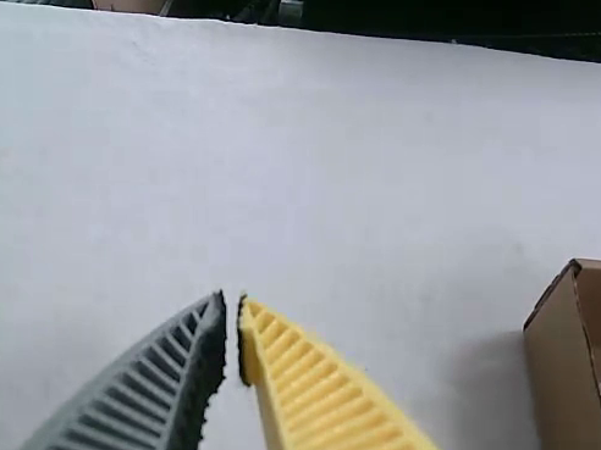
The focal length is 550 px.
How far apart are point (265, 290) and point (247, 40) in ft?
0.74

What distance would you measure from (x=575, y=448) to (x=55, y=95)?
33.9 centimetres

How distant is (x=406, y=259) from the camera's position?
278mm

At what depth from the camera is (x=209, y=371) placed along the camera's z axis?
0.372 ft

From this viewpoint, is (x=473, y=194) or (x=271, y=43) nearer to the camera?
(x=473, y=194)

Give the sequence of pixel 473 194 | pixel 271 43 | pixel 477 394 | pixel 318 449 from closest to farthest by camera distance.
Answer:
pixel 318 449
pixel 477 394
pixel 473 194
pixel 271 43

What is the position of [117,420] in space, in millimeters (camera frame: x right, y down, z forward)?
(-30, 32, 88)

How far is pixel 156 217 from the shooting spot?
286 millimetres

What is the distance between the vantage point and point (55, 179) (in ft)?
0.99

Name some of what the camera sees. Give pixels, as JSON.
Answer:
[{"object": "box", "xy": [597, 359]}]

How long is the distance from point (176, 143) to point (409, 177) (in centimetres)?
13.9

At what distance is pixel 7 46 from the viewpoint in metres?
0.39

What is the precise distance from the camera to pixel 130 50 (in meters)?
0.39

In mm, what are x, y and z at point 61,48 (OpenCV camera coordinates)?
(-173, -128, 391)

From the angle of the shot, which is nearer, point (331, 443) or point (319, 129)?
point (331, 443)

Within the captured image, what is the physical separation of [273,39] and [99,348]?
27.0 cm

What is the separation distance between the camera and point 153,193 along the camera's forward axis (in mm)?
298

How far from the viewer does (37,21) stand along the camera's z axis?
413mm
